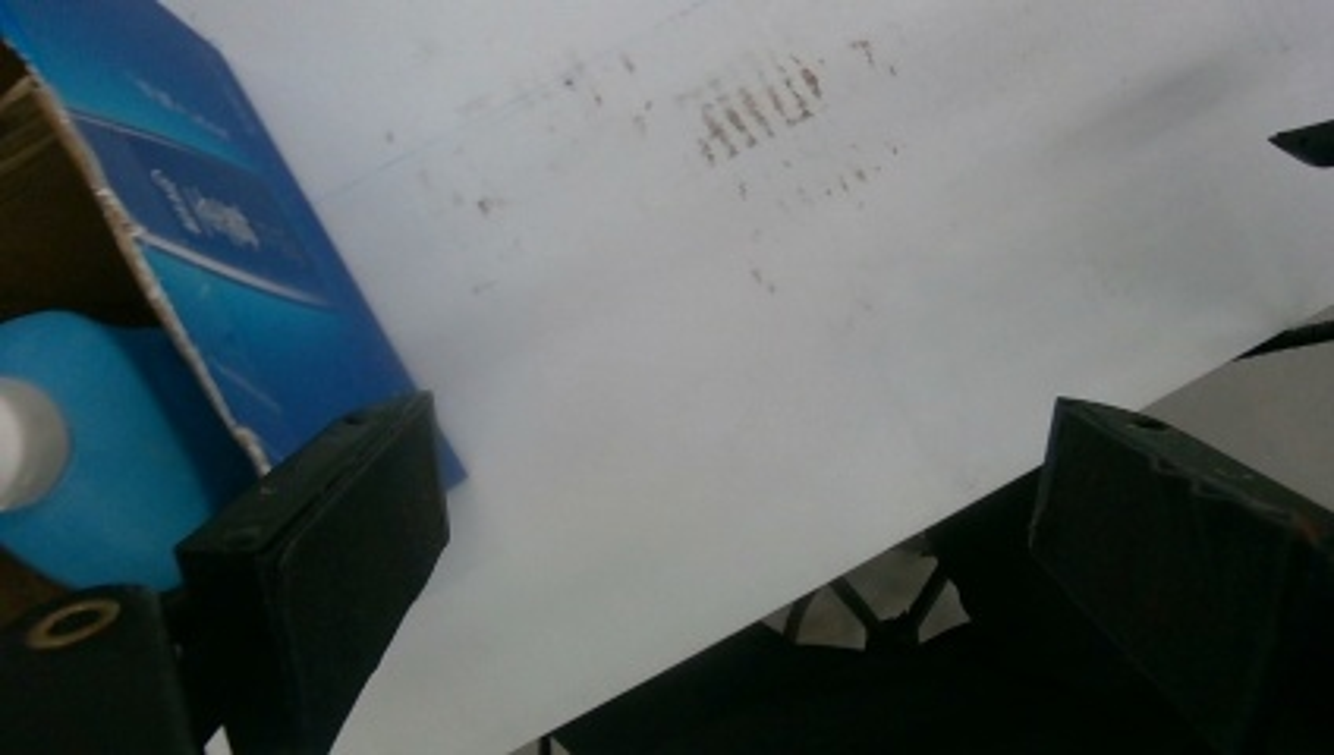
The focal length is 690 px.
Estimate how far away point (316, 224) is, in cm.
33.3
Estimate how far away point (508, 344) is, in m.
0.35
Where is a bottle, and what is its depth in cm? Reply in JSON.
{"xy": [124, 460], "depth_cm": 17.4}
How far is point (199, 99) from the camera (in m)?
0.27
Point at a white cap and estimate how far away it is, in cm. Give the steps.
Pixel: (36, 435)
Opposite edges: (34, 388), (34, 501)
Size in pixels = 501 − 388 = 113 px
Actual size ≈ 2.7 cm
Distance from the camera = focal length × actual size / size in pixels = 690 × 2.7 / 113 = 16.5 cm
